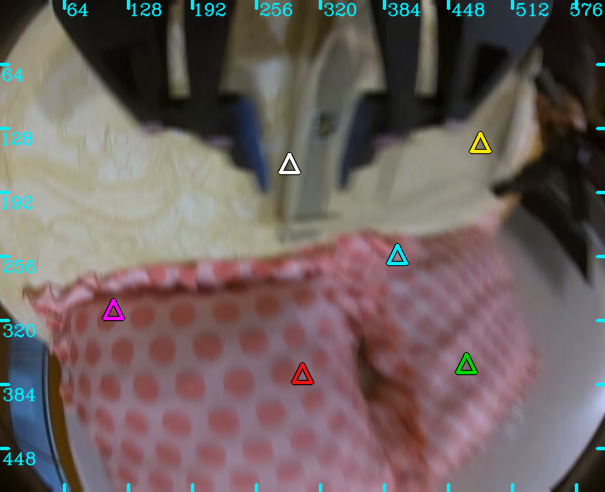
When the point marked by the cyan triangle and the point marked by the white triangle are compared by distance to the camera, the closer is the point marked by the white triangle.
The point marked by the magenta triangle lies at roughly 17.7 cm from the camera.
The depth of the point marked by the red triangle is 20.5 cm.
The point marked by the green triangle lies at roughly 26.8 cm from the camera.
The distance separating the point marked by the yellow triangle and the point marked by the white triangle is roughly 26.3 cm.
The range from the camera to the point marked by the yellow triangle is 21.8 cm.
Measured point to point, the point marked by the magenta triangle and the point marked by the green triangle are 48.4 cm apart.
